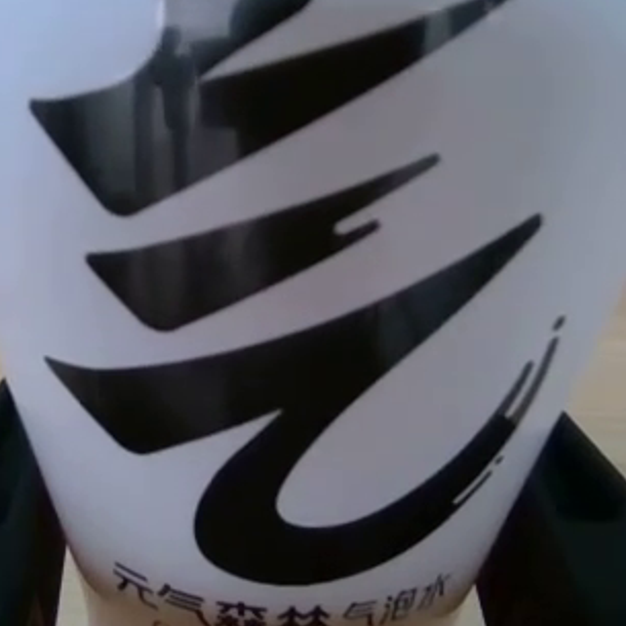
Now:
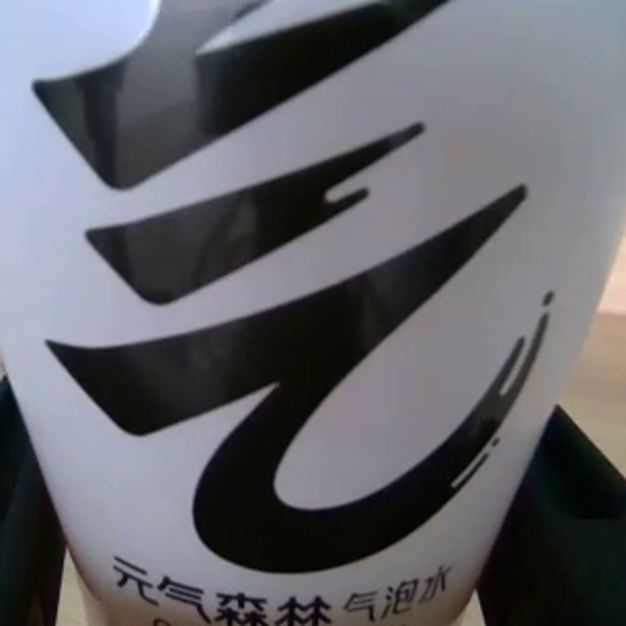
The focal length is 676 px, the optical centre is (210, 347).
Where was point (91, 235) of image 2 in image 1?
moved
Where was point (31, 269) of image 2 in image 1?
moved
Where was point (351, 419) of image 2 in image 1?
moved
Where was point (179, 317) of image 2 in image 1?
moved
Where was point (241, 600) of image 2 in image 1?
moved
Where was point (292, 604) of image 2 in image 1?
moved
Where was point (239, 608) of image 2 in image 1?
moved
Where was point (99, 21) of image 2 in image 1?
moved
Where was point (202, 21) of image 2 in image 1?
moved
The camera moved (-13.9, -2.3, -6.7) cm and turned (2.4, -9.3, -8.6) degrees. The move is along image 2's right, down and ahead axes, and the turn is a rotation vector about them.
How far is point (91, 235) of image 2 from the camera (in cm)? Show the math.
Match in image 1: it moved, so can't triangulate
Depth by eye ≈ 5.7 cm
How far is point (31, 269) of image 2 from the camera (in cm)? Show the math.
Match in image 1: it moved, so can't triangulate
Depth by eye ≈ 6.2 cm
